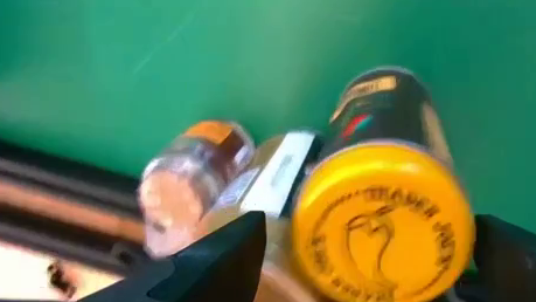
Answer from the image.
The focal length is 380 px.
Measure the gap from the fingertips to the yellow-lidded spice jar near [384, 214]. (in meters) 0.016 m
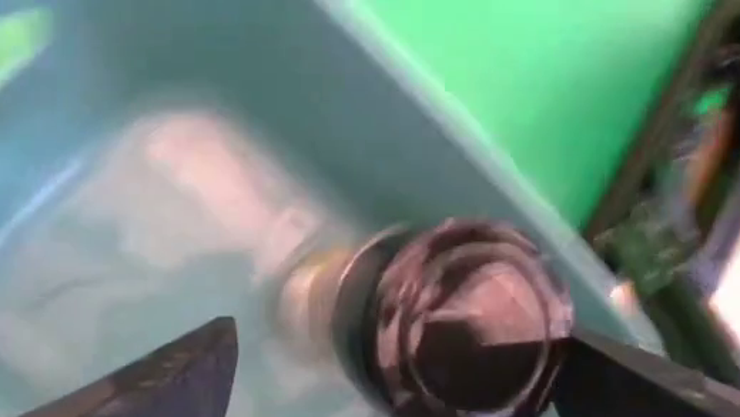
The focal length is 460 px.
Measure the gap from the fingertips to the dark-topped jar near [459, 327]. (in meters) 0.025 m
